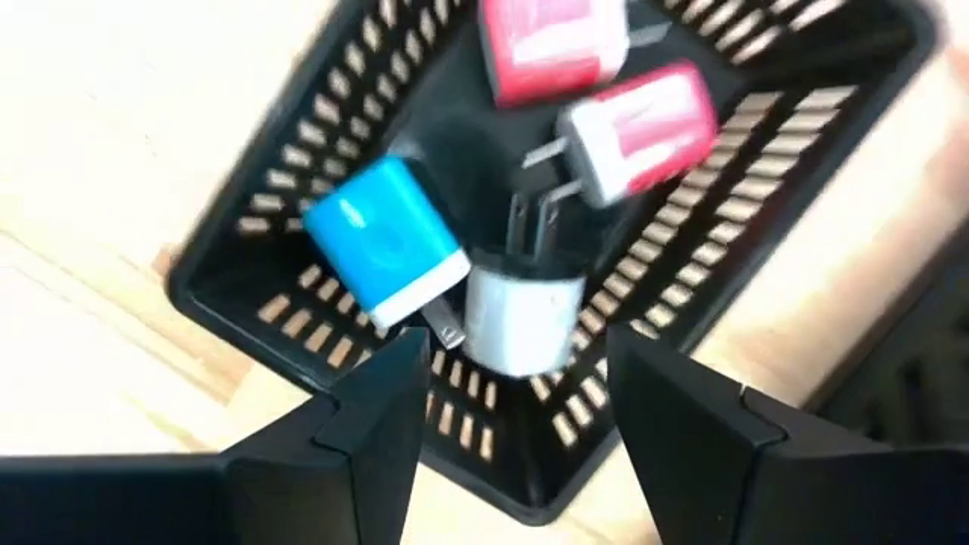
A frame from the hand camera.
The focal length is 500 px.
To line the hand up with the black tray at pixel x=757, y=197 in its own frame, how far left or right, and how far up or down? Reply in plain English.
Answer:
Go 61 mm right and 28 mm up.
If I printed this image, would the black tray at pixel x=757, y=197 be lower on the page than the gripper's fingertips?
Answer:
No.
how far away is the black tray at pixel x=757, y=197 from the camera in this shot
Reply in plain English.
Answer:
It's 128 mm away.
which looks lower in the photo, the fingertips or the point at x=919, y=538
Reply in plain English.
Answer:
In the photo, the point at x=919, y=538 appears lower than the fingertips.
